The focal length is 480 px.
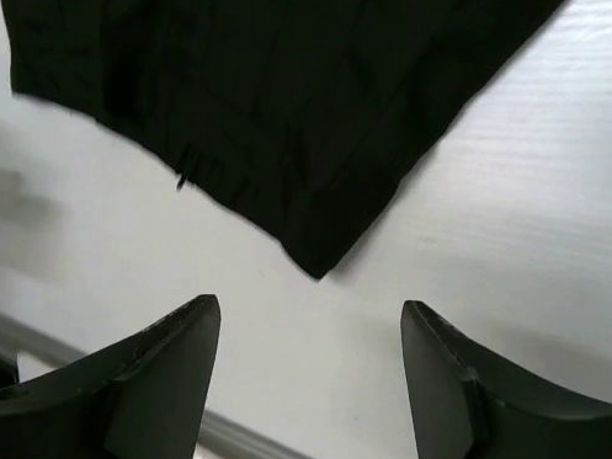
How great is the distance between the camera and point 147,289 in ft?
1.19

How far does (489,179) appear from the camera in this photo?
217 millimetres

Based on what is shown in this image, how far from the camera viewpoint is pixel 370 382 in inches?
10.59

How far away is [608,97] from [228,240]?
0.22 meters

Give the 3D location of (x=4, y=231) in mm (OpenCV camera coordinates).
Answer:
(-283, 3, 462)

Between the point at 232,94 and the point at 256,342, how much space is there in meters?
0.15

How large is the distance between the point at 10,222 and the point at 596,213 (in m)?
0.47

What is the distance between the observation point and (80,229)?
0.39 metres

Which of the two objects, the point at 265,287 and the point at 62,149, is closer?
the point at 265,287

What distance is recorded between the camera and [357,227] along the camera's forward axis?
0.810ft

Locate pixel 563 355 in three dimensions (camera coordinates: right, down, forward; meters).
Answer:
(0.118, 0.057, 0.210)

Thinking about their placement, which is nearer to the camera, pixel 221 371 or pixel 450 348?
pixel 450 348

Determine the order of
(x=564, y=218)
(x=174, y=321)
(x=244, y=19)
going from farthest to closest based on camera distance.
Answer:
(x=244, y=19) > (x=564, y=218) > (x=174, y=321)

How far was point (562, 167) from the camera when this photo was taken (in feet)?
0.66

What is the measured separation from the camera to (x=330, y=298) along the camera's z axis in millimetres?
275

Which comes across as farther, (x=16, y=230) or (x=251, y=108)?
(x=16, y=230)

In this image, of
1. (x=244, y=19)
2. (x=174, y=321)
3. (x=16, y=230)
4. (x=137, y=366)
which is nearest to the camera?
(x=137, y=366)

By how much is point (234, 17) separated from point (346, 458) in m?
0.26

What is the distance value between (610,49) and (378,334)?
17.0 cm

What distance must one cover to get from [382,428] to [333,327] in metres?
0.07

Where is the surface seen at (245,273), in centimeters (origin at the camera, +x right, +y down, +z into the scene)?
(-3.8, 2.8, 30.7)

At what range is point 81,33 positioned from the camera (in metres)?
0.34

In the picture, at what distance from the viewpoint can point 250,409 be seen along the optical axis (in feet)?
1.06
